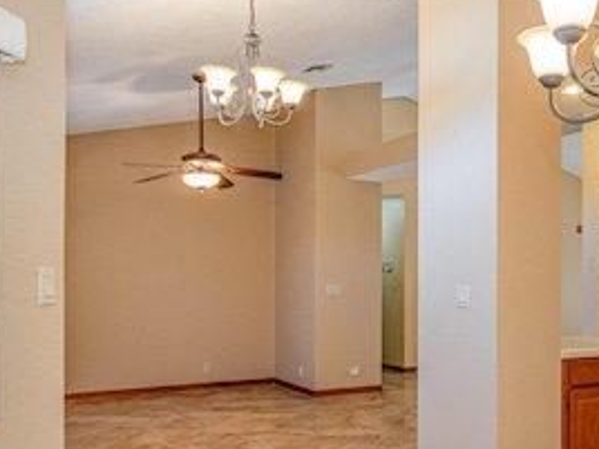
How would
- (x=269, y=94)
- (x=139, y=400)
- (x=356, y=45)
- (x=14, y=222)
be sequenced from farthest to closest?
1. (x=139, y=400)
2. (x=356, y=45)
3. (x=269, y=94)
4. (x=14, y=222)

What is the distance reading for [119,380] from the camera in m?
7.26

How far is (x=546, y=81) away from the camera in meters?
2.27

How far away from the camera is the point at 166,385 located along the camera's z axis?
7.46 m

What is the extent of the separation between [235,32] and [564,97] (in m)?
2.35

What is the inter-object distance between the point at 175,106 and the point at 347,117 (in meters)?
1.83

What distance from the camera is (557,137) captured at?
3.20m

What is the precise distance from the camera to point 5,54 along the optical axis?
6.91ft

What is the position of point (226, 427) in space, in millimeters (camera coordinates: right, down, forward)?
(-617, 1829, 5650)

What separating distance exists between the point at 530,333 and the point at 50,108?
7.74ft

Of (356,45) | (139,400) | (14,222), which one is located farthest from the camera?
(139,400)

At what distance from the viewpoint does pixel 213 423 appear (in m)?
5.84

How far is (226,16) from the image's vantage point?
4495 mm

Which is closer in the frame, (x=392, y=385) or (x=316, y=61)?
(x=316, y=61)

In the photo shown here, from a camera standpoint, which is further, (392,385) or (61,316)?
(392,385)

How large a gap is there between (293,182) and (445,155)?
4176mm

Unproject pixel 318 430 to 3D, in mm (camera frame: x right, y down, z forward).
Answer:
(187, 1808, 5411)

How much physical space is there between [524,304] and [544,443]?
2.46ft

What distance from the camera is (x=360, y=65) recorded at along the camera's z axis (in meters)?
6.11

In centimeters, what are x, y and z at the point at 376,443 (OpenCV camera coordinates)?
(64, 177, 491)

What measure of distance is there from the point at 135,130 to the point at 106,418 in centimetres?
321

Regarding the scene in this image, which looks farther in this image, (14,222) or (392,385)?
(392,385)

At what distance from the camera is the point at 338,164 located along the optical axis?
7.18 metres
